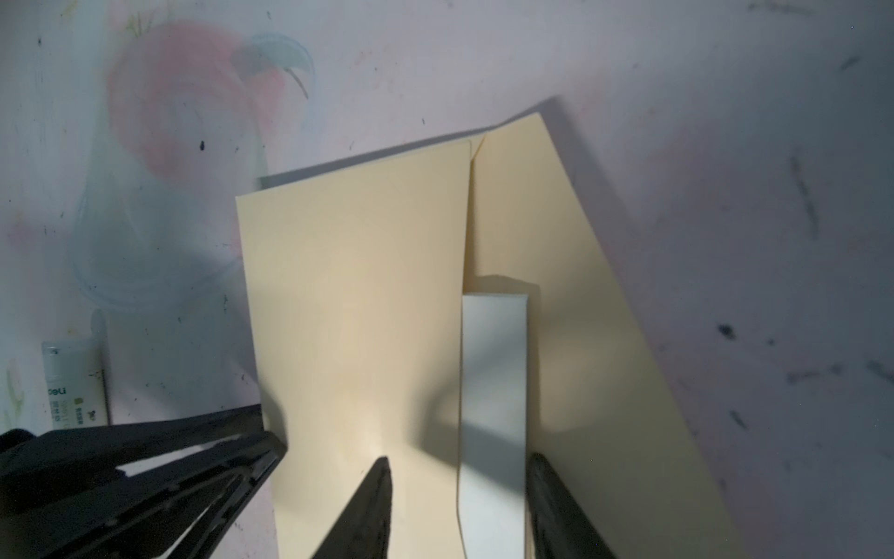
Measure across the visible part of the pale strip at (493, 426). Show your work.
Physical size ≈ 2.0 cm
Edges: (460, 426), (526, 426)
Size in pixels = 526 - 460 = 66 px
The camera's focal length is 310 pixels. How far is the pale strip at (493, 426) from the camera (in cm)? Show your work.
Depth = focal length · physical size / size in pixels = 310 · 2.0 / 66 = 9.4 cm
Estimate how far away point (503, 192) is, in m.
0.094
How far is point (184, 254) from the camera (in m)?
0.174
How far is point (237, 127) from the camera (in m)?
0.146
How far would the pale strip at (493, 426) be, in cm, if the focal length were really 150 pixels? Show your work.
Depth = focal length · physical size / size in pixels = 150 · 2.0 / 66 = 4.5 cm
